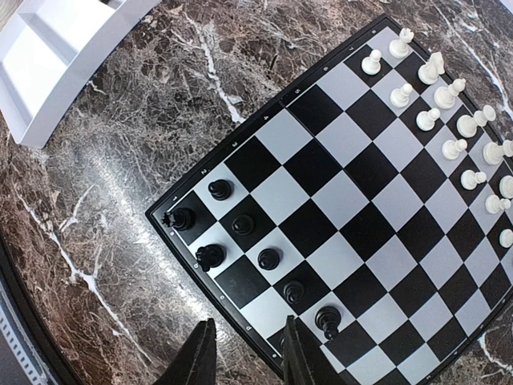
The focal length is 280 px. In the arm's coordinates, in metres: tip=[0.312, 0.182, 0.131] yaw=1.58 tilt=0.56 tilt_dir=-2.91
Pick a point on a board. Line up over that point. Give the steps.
Board: pixel (321, 168)
Where the gripper would land: (269, 277)
Offset right in the image ≈ 0.038 m
Offset up in the image ≈ 0.079 m
Image right, in the arm's axes = (cos(yaw), sin(yaw)) = (cos(1.58), sin(1.58)) = (-0.009, 1.000)
Image up, in the arm's axes = (-sin(yaw), cos(yaw)) = (-1.000, -0.009)
Move = offset right × image right + offset up × image up = 0.038 × (-0.009, 1.000) + 0.079 × (-1.000, -0.009) = (-0.079, 0.037) m
Target = tip + move = (0.312, 0.182) + (-0.079, 0.037) = (0.233, 0.219) m
Distance to move = √((-0.079)² + 0.037²) = 0.087 m
Lined up before moving (within 0.02 m)? 0.087 ≥ 0.02, so no
